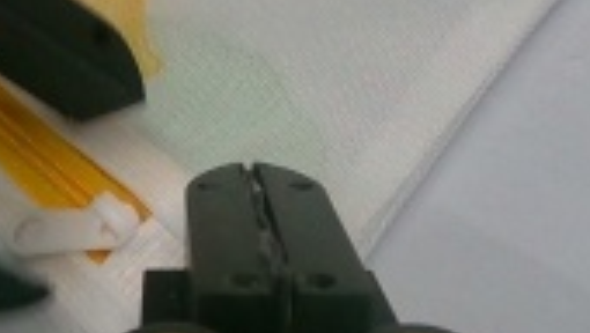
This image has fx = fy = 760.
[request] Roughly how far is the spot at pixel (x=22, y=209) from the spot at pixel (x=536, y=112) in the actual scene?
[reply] ~82 millimeters
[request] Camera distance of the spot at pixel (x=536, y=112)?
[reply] ~120 millimeters
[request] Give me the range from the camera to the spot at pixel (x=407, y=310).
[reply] ~110 millimeters
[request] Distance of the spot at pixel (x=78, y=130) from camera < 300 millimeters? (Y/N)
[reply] Y
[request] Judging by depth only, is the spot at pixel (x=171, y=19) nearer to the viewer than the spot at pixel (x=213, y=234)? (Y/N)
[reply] N
